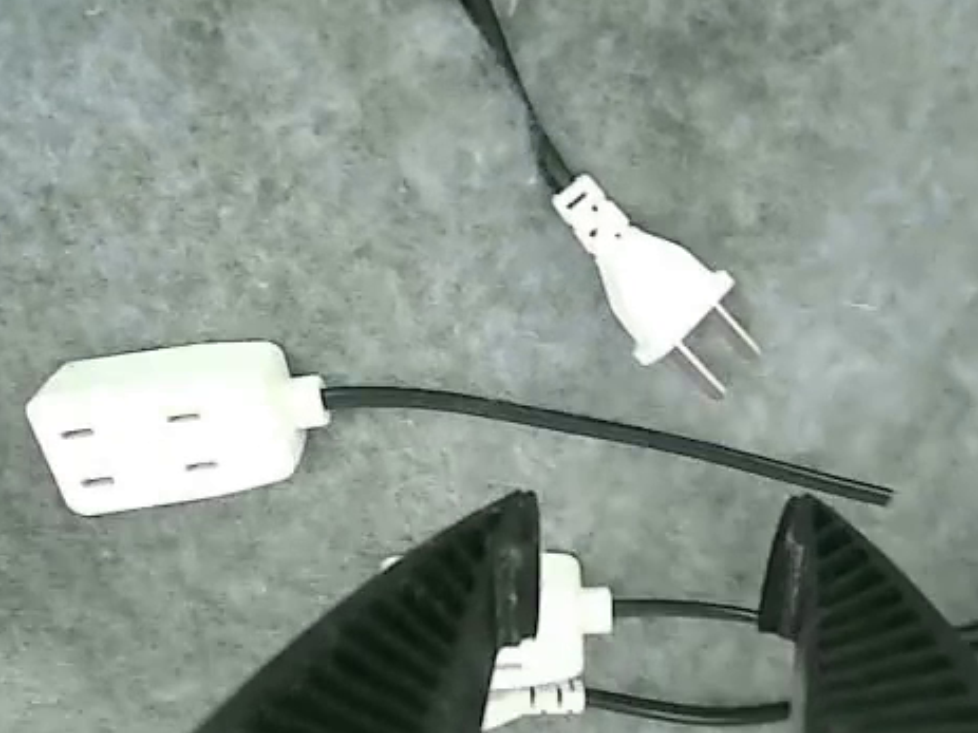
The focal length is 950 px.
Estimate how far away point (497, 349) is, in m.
0.209
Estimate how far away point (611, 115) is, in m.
0.186
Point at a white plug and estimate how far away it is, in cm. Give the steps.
Position in the image: (167, 425)
Endpoints: (168, 349), (190, 500)
Span in pixels = √((190 − 168)² + (500 − 349)²) = 153 px
True span ≈ 3.2 cm
Distance = focal length × true span ÷ span in pixels = 950 × 3.2 ÷ 153 = 19.9 cm
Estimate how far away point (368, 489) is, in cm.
22.5
